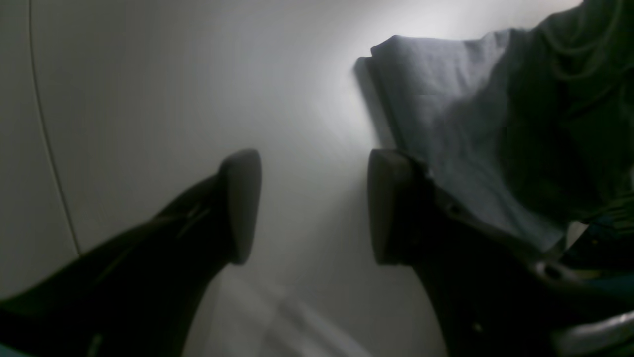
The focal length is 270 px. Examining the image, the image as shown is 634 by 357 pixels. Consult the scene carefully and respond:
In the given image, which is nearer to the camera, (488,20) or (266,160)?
(266,160)

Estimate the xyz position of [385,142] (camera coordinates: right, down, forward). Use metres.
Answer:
(0.047, -0.029, 0.201)

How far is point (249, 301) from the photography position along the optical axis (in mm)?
141

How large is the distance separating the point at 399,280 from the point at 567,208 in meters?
0.203

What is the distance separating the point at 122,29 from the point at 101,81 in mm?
31

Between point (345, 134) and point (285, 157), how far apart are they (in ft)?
0.160

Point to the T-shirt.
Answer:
[446,98]

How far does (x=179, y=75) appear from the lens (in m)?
0.148

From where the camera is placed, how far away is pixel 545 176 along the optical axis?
0.257 m

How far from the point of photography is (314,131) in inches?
6.99

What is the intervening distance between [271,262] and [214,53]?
12.6 centimetres

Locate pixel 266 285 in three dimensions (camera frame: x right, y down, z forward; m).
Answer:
(-0.030, 0.056, 0.146)

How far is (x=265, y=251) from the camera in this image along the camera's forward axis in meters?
0.150

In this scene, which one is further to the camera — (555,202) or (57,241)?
(555,202)

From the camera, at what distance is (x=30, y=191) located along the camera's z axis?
0.113m

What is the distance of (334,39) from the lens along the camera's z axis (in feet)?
0.668

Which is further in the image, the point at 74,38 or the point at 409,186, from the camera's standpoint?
the point at 74,38

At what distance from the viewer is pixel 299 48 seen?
0.613 ft
